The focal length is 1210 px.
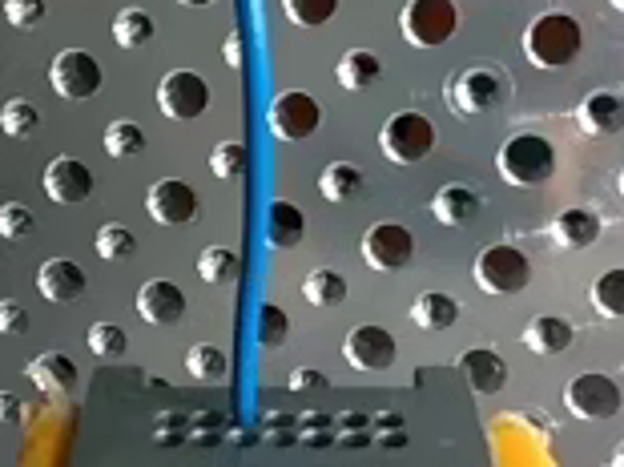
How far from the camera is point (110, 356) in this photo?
0.232m

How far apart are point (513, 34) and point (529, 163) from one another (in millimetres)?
23

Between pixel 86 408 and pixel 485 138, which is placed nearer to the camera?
pixel 86 408

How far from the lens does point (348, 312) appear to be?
22.0 cm

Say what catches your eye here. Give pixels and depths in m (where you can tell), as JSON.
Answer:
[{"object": "blue cable", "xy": [247, 78]}, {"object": "grey connector", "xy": [283, 456], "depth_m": 0.114}]

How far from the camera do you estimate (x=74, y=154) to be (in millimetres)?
220

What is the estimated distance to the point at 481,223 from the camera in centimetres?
21.0

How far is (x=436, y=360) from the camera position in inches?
8.64

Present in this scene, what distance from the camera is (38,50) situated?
21.5 centimetres

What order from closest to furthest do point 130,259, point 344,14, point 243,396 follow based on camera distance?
point 243,396 < point 344,14 < point 130,259

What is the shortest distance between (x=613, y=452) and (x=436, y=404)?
109 mm

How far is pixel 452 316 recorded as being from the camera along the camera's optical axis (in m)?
0.220

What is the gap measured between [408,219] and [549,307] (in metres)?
0.029

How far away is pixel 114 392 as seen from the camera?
0.408 ft

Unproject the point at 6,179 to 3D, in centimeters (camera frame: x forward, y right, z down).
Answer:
(22.4, -5.7, -1.0)

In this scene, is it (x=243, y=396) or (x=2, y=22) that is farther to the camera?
(x=2, y=22)

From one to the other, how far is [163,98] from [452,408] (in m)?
0.110

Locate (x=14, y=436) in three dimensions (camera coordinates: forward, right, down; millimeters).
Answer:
(242, -60, 41)
